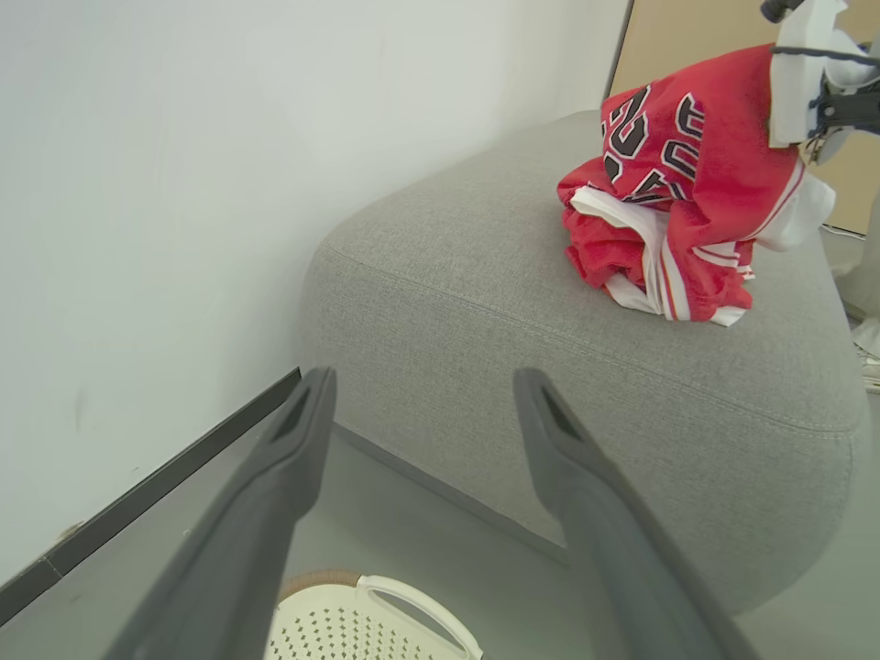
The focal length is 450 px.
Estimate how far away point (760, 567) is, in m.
0.33
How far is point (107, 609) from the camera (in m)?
0.44
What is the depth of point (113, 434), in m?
0.47
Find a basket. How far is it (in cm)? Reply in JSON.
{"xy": [335, 624], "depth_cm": 37.0}
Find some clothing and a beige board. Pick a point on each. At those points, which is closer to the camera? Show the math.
Clothing: at (688, 163), depth ≈ 31.1 cm
Beige board: at (685, 30), depth ≈ 110.4 cm
Depths: 31.1 < 110.4
Answer: clothing
